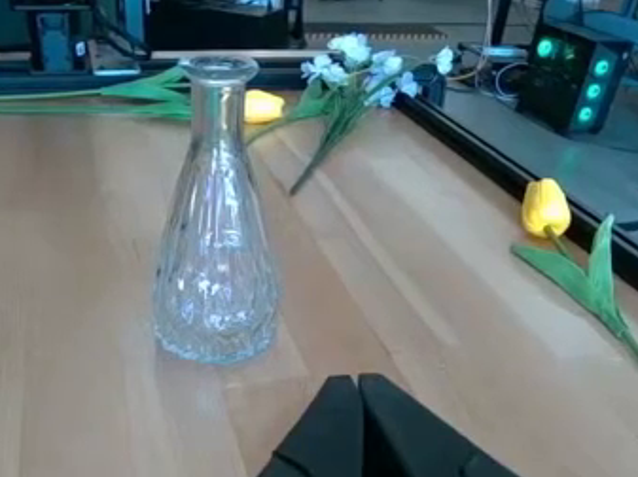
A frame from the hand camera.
the vase L/R - left
the vase depth - 282mm
